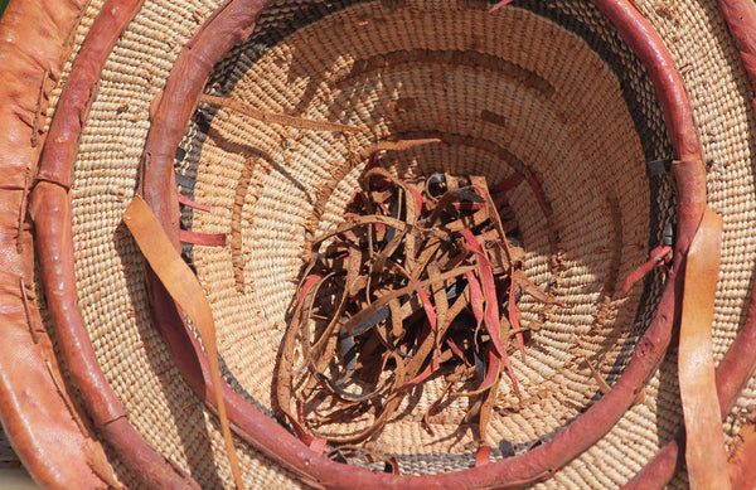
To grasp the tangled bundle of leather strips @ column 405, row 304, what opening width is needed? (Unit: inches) approximately 3.7 in
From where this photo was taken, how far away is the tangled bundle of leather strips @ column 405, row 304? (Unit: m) approximately 0.295 m
